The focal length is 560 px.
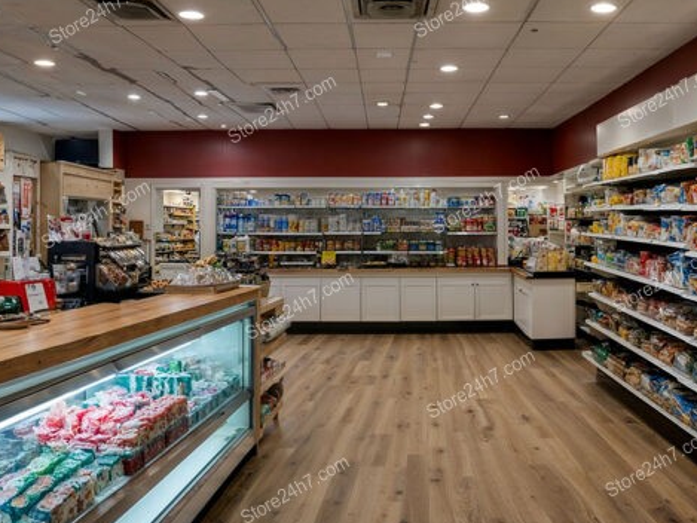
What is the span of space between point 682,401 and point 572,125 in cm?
510

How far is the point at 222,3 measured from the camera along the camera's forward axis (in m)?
4.08

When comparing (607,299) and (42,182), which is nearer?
(607,299)

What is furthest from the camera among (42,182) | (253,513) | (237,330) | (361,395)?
(42,182)

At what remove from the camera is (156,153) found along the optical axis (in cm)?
946

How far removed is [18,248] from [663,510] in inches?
338

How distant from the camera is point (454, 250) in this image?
9093mm

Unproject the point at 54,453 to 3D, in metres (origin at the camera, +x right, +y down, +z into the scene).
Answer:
(-1.09, 0.72, 2.17)

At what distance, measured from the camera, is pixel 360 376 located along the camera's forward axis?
612 cm

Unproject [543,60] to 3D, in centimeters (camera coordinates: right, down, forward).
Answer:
(188, -194, 529)

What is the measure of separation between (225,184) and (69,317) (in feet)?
22.6

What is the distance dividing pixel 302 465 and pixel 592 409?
8.72ft

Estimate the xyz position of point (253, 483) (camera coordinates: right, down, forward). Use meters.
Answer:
(-0.58, 1.38, 3.54)

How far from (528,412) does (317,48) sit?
3722 millimetres

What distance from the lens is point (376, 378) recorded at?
605cm

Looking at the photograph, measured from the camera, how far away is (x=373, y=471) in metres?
3.67

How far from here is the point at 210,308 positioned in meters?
3.18

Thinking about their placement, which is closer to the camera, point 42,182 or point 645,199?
point 645,199

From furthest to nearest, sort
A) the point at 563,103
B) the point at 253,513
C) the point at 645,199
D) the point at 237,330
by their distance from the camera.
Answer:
the point at 563,103
the point at 645,199
the point at 237,330
the point at 253,513

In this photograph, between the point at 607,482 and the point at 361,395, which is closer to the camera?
the point at 607,482

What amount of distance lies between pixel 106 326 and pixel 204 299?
3.35 feet

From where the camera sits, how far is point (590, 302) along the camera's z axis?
24.8ft

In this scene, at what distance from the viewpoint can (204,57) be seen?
540 centimetres
